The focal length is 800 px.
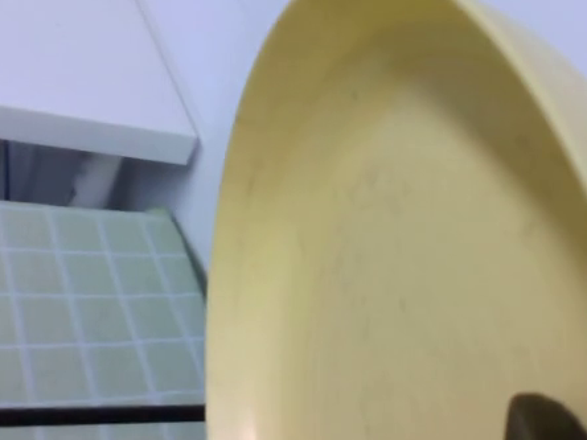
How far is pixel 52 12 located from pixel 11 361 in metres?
0.470

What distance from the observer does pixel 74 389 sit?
0.508 metres

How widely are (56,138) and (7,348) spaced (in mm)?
265

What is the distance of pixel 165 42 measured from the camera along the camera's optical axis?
882 millimetres

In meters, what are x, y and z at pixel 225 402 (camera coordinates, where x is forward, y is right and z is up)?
(0.260, -0.022, -0.060)

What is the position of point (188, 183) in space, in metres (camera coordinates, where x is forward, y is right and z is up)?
(0.791, -0.104, 0.037)

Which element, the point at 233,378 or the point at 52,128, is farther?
the point at 52,128

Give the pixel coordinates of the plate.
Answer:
(394, 276)

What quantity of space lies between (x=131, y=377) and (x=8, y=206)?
178 mm

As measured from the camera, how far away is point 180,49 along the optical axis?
2.776ft

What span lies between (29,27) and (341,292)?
2.237ft

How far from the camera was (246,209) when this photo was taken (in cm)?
25.5

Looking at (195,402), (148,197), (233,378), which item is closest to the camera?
(233,378)

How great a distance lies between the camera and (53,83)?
748 millimetres

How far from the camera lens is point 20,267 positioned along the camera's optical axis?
0.570 m

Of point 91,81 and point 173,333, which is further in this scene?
point 91,81

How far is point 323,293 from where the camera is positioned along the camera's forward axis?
0.766 feet

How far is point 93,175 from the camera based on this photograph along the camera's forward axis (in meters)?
0.806
